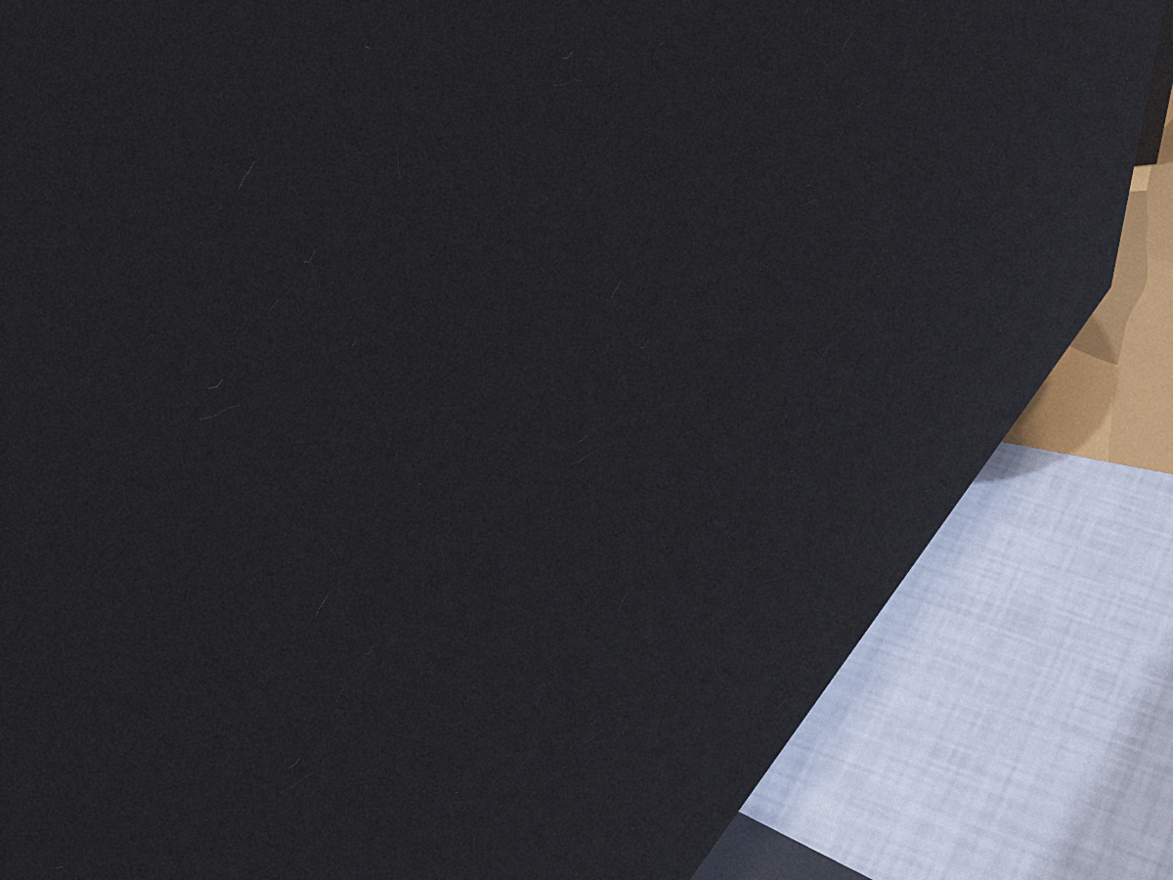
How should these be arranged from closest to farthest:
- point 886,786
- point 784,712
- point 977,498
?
point 784,712, point 886,786, point 977,498

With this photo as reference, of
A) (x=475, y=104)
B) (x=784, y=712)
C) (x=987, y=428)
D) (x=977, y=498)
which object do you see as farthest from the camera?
(x=977, y=498)

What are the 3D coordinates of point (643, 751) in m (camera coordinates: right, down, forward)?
(0.012, 0.064, 0.455)

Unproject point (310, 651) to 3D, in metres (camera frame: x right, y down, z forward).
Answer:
(-0.039, 0.030, 0.314)

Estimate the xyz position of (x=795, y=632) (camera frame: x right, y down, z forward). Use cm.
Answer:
(4.8, 4.5, 51.4)

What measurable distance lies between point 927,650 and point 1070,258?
14.9 centimetres

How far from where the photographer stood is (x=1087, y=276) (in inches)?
24.65

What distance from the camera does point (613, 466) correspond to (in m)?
0.384

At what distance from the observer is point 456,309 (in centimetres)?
31.3

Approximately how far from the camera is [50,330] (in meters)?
0.237

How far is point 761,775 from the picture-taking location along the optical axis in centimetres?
53.8

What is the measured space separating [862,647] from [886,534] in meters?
0.152

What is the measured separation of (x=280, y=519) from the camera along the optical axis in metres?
0.293

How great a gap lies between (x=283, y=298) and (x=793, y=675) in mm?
277

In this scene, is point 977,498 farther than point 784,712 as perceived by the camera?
Yes

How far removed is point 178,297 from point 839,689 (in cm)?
45.7

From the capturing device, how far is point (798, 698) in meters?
0.538

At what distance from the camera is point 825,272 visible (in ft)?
1.438

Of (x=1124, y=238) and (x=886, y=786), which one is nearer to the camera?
(x=886, y=786)

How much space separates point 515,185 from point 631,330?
60mm

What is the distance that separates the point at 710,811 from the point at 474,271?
0.230 meters

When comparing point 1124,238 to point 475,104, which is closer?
point 475,104

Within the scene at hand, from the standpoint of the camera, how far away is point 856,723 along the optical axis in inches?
26.57
